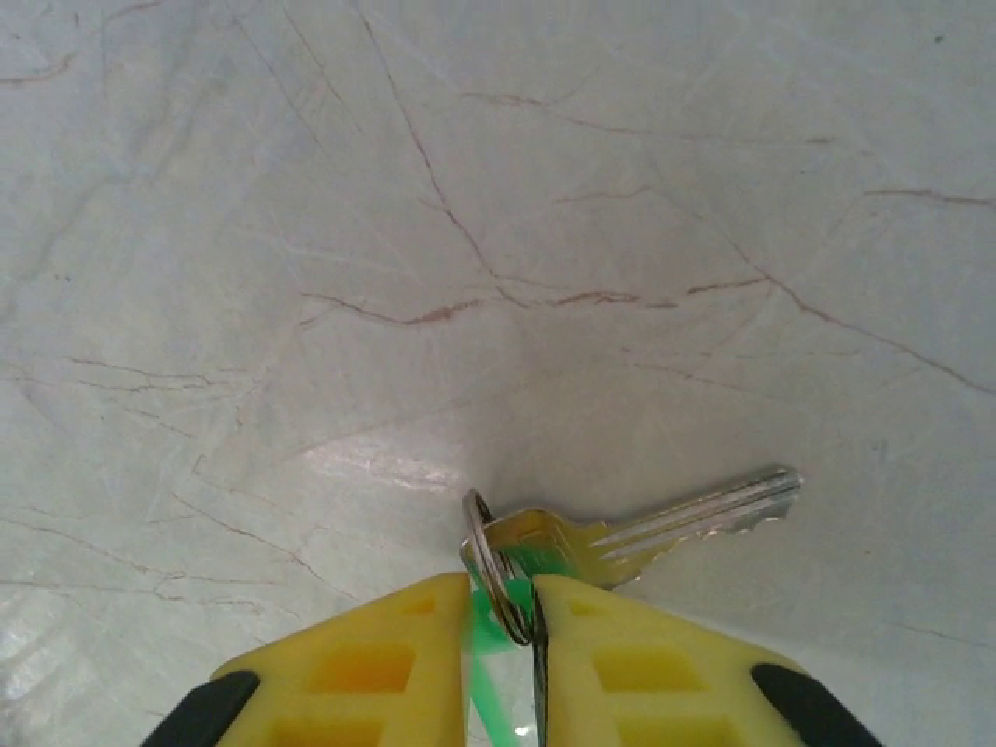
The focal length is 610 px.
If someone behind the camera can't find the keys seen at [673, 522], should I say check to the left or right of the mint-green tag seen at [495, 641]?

right

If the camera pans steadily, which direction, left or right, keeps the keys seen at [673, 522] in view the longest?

right

